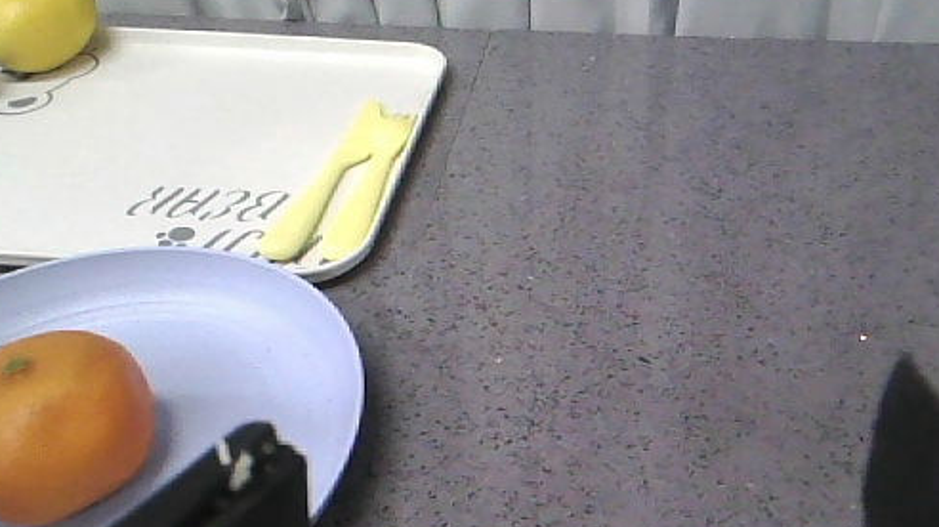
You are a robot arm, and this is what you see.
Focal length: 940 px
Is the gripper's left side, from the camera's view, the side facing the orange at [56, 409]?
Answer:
Yes.
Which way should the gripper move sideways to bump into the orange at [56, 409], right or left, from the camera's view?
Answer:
Left.
